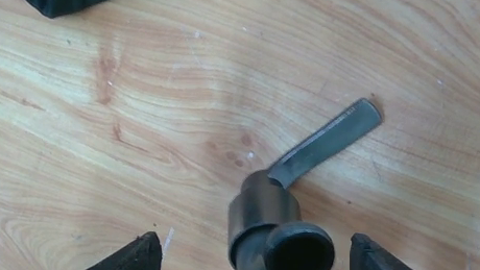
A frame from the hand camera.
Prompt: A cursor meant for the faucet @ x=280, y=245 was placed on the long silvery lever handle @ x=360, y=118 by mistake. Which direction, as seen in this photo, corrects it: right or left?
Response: Left

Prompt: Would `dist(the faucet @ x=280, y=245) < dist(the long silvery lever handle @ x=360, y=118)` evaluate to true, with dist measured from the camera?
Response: Yes

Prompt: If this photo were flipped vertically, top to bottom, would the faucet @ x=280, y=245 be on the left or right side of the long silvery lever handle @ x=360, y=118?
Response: Left

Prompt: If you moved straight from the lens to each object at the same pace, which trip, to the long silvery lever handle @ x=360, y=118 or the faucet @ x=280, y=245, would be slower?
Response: The long silvery lever handle

